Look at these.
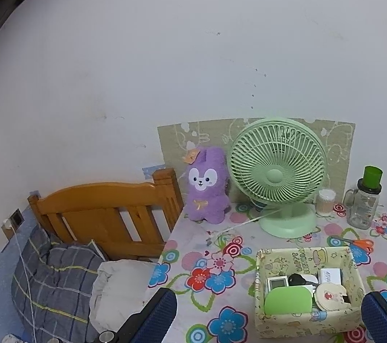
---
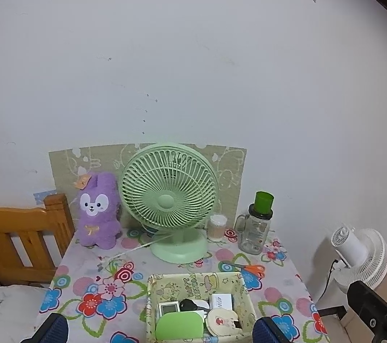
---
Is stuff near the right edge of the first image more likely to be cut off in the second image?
no

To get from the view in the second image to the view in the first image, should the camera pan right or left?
left

